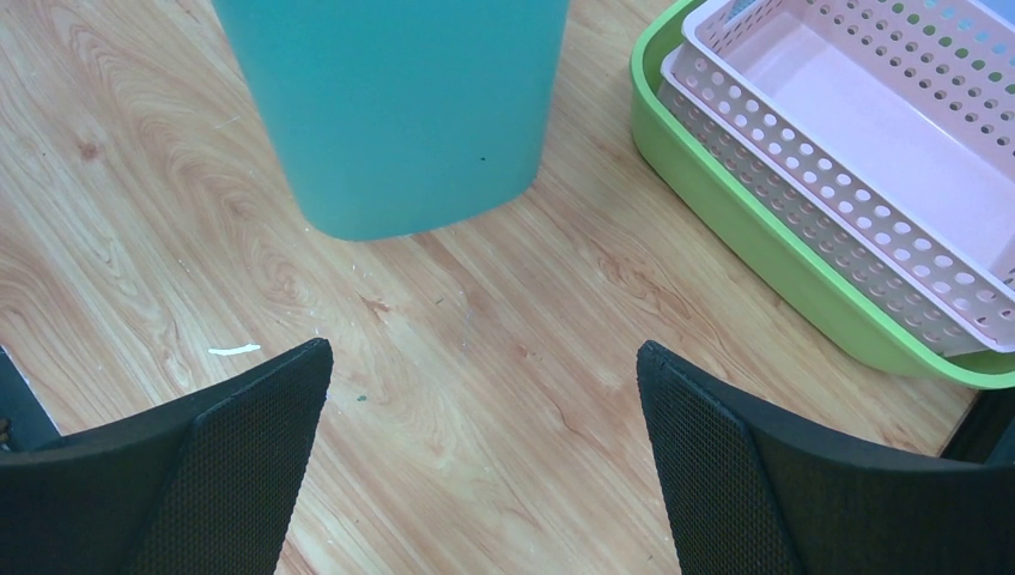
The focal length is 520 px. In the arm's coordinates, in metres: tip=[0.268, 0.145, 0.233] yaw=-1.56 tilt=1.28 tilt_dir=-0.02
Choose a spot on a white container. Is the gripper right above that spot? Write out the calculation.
White container: pixel (915, 306)
Going straight down, the gripper lands at: (456, 442)
Offset right in the picture ≈ 0.296 m
Offset up in the picture ≈ 0.082 m
Picture right, in the arm's axes = (cos(yaw), sin(yaw)) = (cos(-1.56), sin(-1.56)) = (0.011, -1.000)
Picture up, in the arm's axes = (-sin(yaw), cos(yaw)) = (1.000, 0.011)
Move = offset right × picture right + offset up × picture up = 0.296 × (0.011, -1.000) + 0.082 × (1.000, 0.011) = (0.085, -0.295) m
Target = tip + move = (0.268, 0.145) + (0.085, -0.295) = (0.353, -0.150) m
Length of the move = √(0.085² + (-0.295)²) = 0.307 m
Lined up (within 0.02 m)? 0.307 ≥ 0.02, so no
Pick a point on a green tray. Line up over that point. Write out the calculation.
Green tray: pixel (780, 258)
Going straight down, the gripper lands at: (456, 442)
Offset right in the picture ≈ 0.221 m
Offset up in the picture ≈ 0.123 m
Picture right, in the arm's axes = (cos(yaw), sin(yaw)) = (cos(-1.56), sin(-1.56)) = (0.011, -1.000)
Picture up, in the arm's axes = (-sin(yaw), cos(yaw)) = (1.000, 0.011)
Move = offset right × picture right + offset up × picture up = 0.221 × (0.011, -1.000) + 0.123 × (1.000, 0.011) = (0.125, -0.220) m
Target = tip + move = (0.268, 0.145) + (0.125, -0.220) = (0.393, -0.075) m
Length of the move = √(0.125² + (-0.220)²) = 0.253 m
Lined up to begin with (within 0.02 m)? 0.253 ≥ 0.02, so no
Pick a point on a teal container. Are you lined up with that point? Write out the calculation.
Teal container: pixel (400, 84)
Going straight down, the gripper lands at: (456, 442)
Offset right in the picture ≈ -0.042 m
Offset up in the picture ≈ 0.163 m
Picture right, in the arm's axes = (cos(yaw), sin(yaw)) = (cos(-1.56), sin(-1.56)) = (0.011, -1.000)
Picture up, in the arm's axes = (-sin(yaw), cos(yaw)) = (1.000, 0.011)
Move = offset right × picture right + offset up × picture up = -0.042 × (0.011, -1.000) + 0.163 × (1.000, 0.011) = (0.163, 0.044) m
Target = tip + move = (0.268, 0.145) + (0.163, 0.044) = (0.431, 0.189) m
Length of the move = √(0.163² + 0.044²) = 0.169 m
Lined up (within 0.02 m)? 0.169 ≥ 0.02, so no
